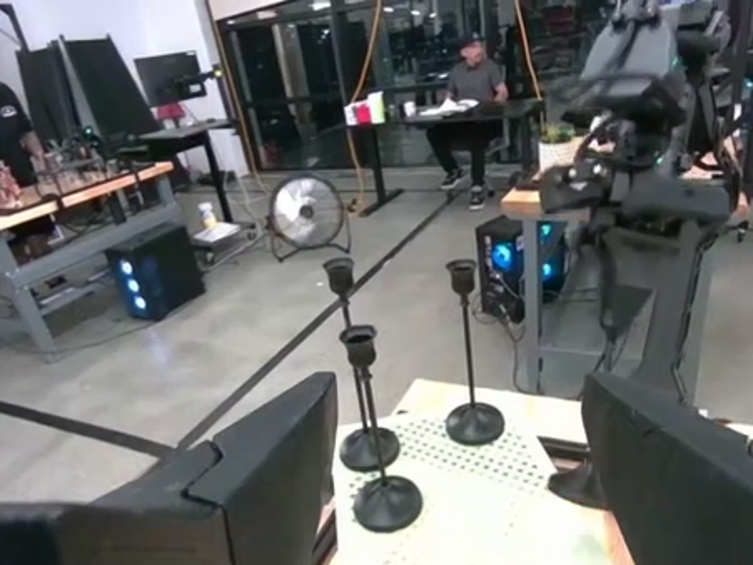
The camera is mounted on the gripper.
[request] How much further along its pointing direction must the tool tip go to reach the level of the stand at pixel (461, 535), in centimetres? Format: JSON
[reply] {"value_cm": 30.8}
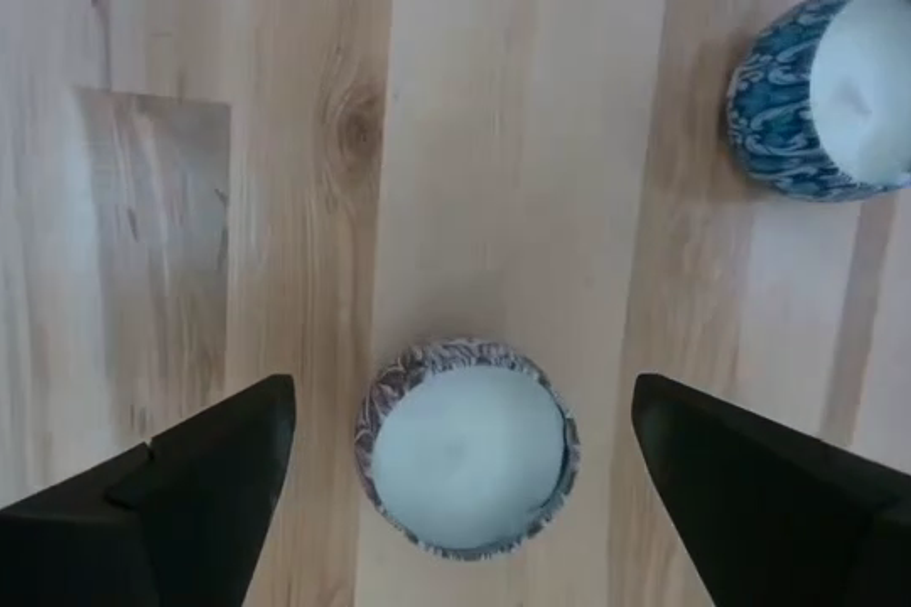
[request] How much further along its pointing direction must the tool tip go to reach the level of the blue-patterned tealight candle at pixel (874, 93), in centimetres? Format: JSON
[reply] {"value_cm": 7.3}
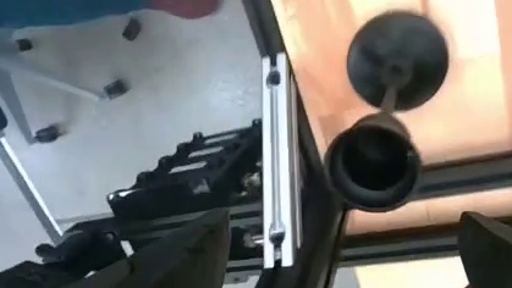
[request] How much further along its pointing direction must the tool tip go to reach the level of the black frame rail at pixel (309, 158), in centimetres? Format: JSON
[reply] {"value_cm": 19.6}
